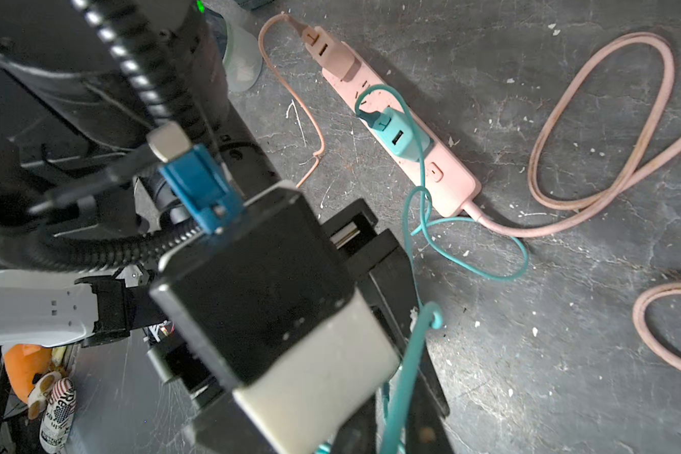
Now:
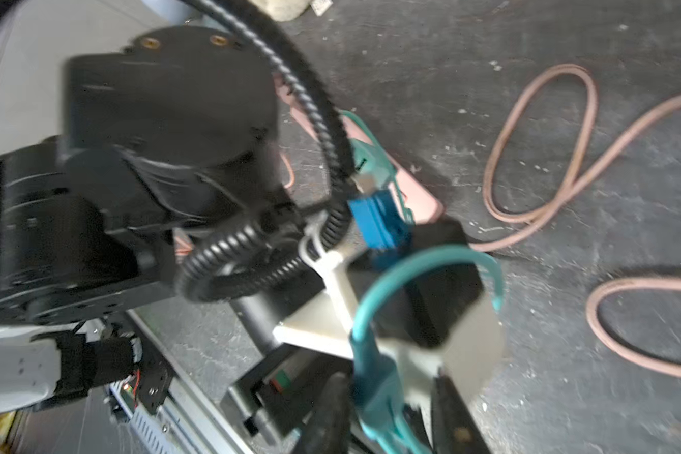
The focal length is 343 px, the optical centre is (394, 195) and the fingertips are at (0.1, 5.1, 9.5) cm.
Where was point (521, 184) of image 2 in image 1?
[572, 168]
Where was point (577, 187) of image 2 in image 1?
[638, 176]
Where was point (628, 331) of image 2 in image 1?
[678, 337]
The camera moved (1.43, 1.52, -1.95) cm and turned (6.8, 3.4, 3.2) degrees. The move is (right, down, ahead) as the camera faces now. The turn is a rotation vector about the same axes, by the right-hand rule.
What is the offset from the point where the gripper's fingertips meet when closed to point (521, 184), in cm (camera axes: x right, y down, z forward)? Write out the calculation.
Match in image 1: (572, 168)
Lens distortion: small
Corrected for the turn = (572, 168) rotated by (-6.8, -3.4, -3.2) degrees = (546, 200)
Disparity in x = 546 - 521 = 25 px
Pixels from centre = 546 - 394 = 152 px
Depth = (focal length * move right - pixels from centre * move ahead) / disparity = (343 * 1.43 - 152 * (-1.95)) / 25 = (490.49 - (-296.4)) / 25 = 786.89 / 25 = 31.5 cm
Right of the camera = (x - centre x) * depth / focal length = (521 - 394) * 31.5 / 343 = 11.7 cm
Down from the camera = (y - centre y) * depth / focal length = (184 - 195) * 31.5 / 343 = -1.0 cm
Offset = (right, down, depth) - fingertips = (11.7, -1.0, 31.5) - (0.1, 5.1, 9.5) = (11.6, -6.1, 22.0) cm
Between the fingers? no
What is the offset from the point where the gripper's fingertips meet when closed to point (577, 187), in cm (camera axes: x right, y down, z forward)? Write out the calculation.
Match in image 1: (638, 176)
Lens distortion: small
Corrected for the turn = (638, 176) rotated by (-6.8, -3.4, -3.2) degrees = (608, 204)
Disparity in x = 608 - 577 = 31 px
Pixels from centre = 608 - 394 = 214 px
Depth = (focal length * move right - pixels from centre * move ahead) / disparity = (343 * 1.43 - 214 * (-1.95)) / 31 = (490.49 - (-417.3)) / 31 = 907.79 / 31 = 29.3 cm
Right of the camera = (x - centre x) * depth / focal length = (577 - 394) * 29.3 / 343 = 15.6 cm
Down from the camera = (y - centre y) * depth / focal length = (187 - 195) * 29.3 / 343 = -0.7 cm
Offset = (right, down, depth) - fingertips = (15.6, -0.7, 29.3) - (0.1, 5.1, 9.5) = (15.5, -5.8, 19.8) cm
Between the fingers? no
